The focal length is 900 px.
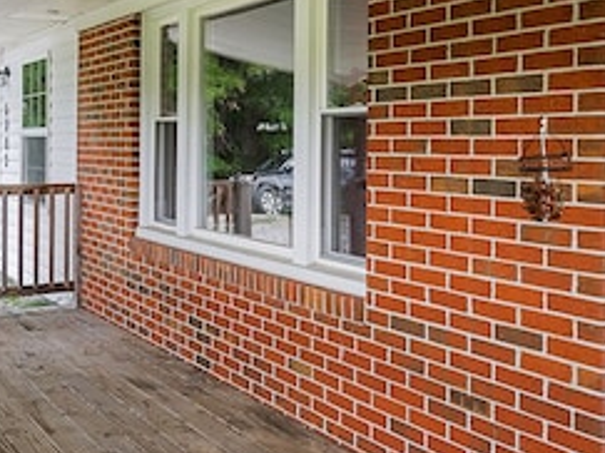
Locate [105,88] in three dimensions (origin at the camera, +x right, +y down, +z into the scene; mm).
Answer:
(-1456, -1029, 6566)

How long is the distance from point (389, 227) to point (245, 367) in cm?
149

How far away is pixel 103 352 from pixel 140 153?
1.35 metres

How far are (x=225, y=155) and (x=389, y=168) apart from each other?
1812 millimetres

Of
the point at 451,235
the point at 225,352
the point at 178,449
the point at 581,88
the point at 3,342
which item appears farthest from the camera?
the point at 3,342

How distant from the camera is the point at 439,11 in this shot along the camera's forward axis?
3.29m

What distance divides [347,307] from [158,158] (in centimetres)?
255

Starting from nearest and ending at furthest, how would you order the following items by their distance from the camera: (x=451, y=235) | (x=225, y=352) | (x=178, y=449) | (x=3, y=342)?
1. (x=451, y=235)
2. (x=178, y=449)
3. (x=225, y=352)
4. (x=3, y=342)

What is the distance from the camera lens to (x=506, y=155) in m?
3.04

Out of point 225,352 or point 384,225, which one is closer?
point 384,225

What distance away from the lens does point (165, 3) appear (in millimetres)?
5657

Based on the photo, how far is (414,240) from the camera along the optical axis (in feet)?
11.5

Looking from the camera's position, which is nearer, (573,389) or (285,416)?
(573,389)

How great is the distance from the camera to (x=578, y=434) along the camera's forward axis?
2847 mm

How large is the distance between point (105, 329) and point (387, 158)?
11.1 feet

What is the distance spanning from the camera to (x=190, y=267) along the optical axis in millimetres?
5344

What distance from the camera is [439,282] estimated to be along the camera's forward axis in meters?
3.38

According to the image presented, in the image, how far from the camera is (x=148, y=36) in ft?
19.7

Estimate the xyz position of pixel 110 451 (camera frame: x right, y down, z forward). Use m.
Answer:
(-0.82, 0.95, 3.93)

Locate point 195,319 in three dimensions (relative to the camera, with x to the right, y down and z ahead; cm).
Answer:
(-63, 54, 532)

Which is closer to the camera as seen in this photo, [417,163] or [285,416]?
[417,163]

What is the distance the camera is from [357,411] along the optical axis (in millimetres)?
3886

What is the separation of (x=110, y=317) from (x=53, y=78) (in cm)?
264
